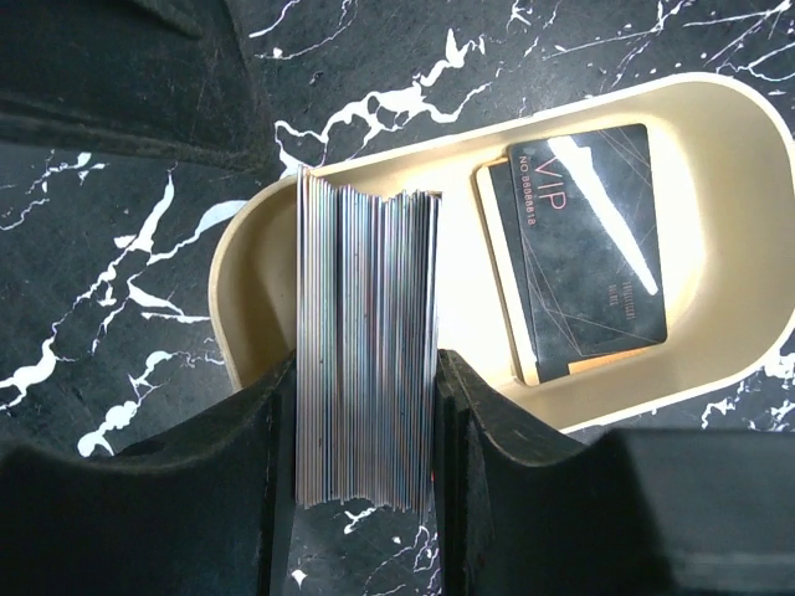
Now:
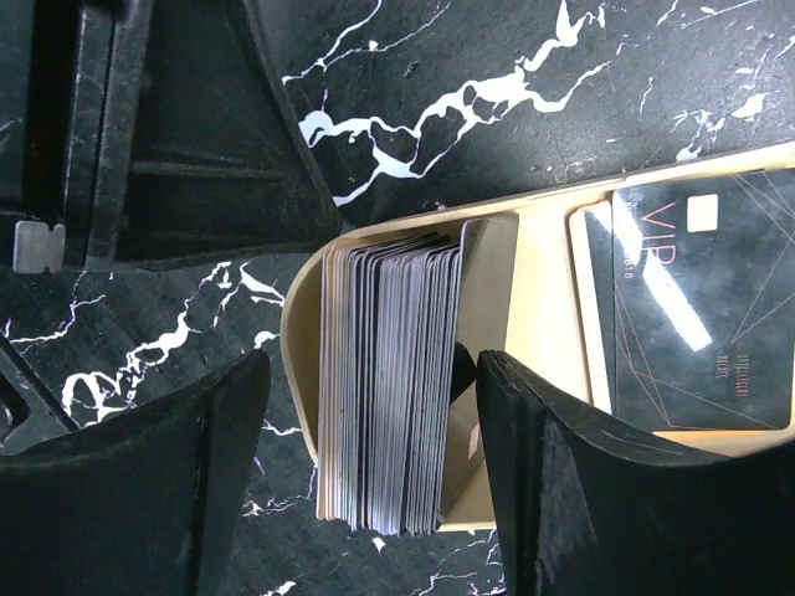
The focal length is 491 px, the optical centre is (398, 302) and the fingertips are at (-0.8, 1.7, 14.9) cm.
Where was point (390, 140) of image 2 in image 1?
[297, 145]
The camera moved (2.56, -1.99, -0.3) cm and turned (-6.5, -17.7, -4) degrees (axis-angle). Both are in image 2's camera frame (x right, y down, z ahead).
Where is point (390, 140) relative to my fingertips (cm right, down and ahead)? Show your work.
Same point in image 1: (297, 145)
Lens distortion: small
Without the rotation = (297, 145) rotated by (6.5, 17.7, 4) degrees = (463, 81)
Disparity in x = 463 - 390 = 73 px
Pixels from centre = 463 - 398 = 65 px
Depth = (focal length * move right - pixels from centre * move ahead) / disparity = (491 * 2.56 - 65 * (-0.3)) / 73 = (1256.96 - (-19.5)) / 73 = 1276.46 / 73 = 17.5 cm
Right of the camera = (x - centre x) * depth / focal length = (390 - 398) * 17.5 / 491 = -0.3 cm
Down from the camera = (y - centre y) * depth / focal length = (140 - 302) * 17.5 / 491 = -5.8 cm
From the fingertips = (right, down, depth) - fingertips = (-0.3, -5.8, 17.5) - (-0.8, 1.7, 14.9) = (0.5, -7.5, 2.6) cm
If I closed now, would that point be between the fingertips? no
